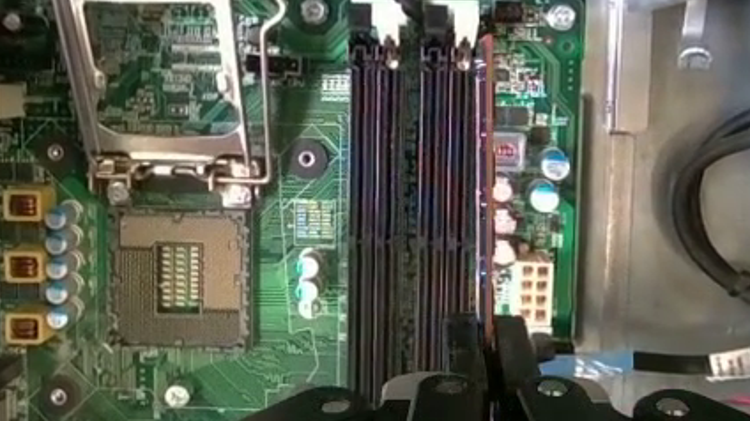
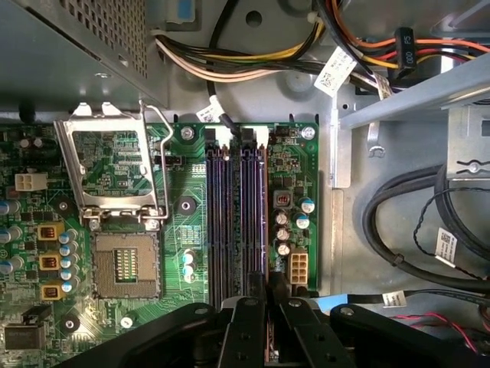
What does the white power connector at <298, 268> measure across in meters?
0.012m
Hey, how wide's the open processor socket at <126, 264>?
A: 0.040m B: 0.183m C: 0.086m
A
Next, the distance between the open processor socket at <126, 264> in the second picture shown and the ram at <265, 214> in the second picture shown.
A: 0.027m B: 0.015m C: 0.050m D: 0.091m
D
